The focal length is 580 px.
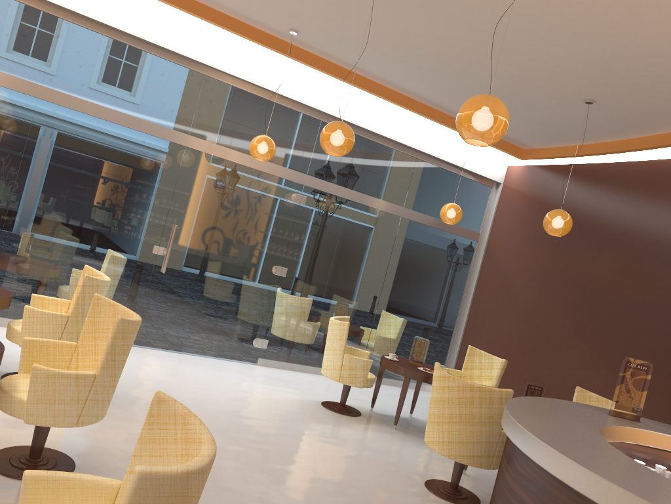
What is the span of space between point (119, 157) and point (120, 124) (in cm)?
37

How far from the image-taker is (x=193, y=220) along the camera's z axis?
718cm

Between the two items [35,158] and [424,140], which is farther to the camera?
[424,140]

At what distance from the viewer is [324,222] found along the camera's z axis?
8.02 metres

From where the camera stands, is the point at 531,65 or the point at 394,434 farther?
the point at 394,434

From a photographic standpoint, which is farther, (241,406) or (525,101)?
(525,101)

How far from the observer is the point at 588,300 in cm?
741

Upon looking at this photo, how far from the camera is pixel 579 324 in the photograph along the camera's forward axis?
7.46m

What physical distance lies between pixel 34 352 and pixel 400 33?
4380mm

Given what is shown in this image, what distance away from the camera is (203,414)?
5.21 metres

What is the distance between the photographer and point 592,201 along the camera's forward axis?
7741mm

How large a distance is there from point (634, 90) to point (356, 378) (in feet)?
13.4

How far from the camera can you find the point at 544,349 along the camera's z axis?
7856 mm

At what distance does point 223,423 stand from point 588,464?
3444mm

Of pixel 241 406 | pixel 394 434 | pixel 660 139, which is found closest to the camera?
pixel 241 406

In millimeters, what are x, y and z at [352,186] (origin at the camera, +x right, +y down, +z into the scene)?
(235, -916, 8164)

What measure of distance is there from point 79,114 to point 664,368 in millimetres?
6956

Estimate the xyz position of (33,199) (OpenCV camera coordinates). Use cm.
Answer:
(-330, -57, 635)

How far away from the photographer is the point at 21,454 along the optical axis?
3.52 metres

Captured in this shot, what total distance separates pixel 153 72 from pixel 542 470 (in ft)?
19.7

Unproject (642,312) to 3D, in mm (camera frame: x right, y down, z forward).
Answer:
(3525, 688, 6673)

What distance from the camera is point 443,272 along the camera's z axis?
9074 millimetres

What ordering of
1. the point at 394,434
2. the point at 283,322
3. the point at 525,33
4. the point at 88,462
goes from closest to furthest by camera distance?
the point at 88,462 < the point at 525,33 < the point at 394,434 < the point at 283,322
